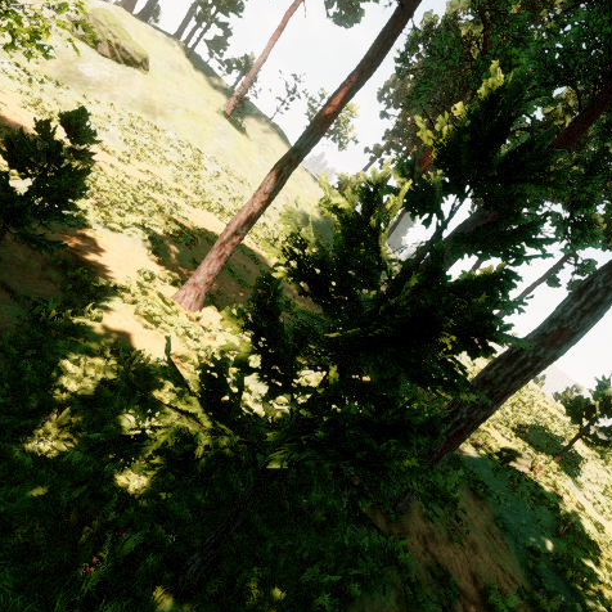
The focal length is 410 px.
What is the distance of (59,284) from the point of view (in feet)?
31.3

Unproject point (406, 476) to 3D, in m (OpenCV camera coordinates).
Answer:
(1.17, 1.96, 4.64)

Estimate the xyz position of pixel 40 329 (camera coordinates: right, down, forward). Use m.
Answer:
(-4.72, 0.43, 7.49)

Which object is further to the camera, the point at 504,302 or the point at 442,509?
the point at 442,509

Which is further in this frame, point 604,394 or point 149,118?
point 149,118

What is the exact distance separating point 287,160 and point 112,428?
8.10 meters

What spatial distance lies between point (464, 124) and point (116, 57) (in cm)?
4307

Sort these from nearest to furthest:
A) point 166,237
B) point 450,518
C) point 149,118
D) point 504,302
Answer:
point 504,302
point 450,518
point 166,237
point 149,118

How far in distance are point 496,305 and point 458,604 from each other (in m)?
7.63

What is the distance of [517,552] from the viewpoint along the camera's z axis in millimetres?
11244

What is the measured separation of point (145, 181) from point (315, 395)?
1030 inches

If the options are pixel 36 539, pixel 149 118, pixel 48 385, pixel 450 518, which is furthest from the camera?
pixel 149 118

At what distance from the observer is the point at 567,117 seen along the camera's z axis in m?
32.2

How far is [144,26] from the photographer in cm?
4820

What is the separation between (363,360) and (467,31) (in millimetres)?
29334

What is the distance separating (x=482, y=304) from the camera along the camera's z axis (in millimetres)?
3340

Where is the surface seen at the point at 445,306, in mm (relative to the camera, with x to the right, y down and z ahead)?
(953, 5, 2767)

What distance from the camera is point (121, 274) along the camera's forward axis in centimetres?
1168

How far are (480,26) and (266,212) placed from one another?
20.2m

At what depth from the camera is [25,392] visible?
6.22m

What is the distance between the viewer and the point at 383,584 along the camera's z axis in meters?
6.62

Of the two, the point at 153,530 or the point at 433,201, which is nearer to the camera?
the point at 433,201

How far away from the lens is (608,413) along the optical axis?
1905cm
